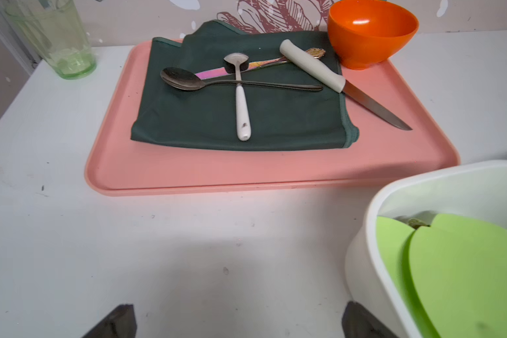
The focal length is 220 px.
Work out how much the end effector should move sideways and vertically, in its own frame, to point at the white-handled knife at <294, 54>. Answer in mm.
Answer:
78 to the right and 105 up
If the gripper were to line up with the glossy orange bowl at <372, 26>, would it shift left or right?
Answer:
right
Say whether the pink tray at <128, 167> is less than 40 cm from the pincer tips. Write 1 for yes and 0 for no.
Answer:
1
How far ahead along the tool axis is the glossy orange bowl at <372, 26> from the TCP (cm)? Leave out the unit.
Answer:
32.5
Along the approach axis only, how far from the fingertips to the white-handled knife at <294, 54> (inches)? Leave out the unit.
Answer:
11.7
